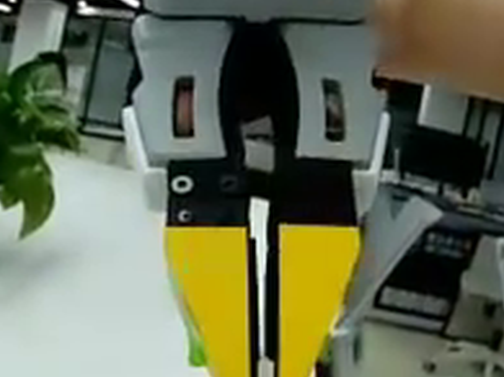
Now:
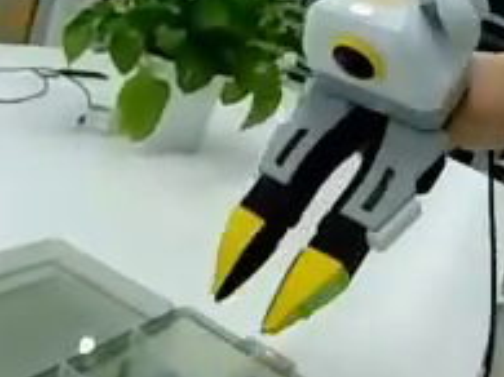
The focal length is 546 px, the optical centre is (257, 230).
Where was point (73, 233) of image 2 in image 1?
out of view
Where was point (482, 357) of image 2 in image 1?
out of view
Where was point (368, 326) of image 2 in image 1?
out of view
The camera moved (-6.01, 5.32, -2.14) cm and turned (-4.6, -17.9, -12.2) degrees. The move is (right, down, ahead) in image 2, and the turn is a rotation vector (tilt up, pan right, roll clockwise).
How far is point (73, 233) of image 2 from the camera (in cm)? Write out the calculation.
Same point in image 1: out of view, so can't triangulate
Depth ~ 45.6 cm
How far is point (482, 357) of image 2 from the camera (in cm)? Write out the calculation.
Same point in image 1: out of view, so can't triangulate
Depth ~ 49.6 cm
